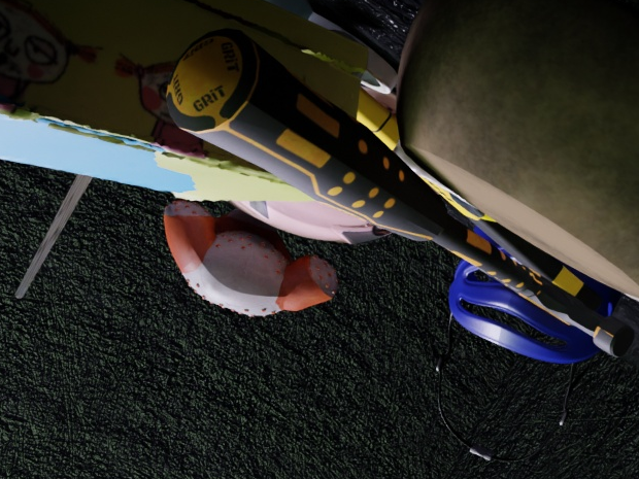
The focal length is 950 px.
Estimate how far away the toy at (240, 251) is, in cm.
86.9
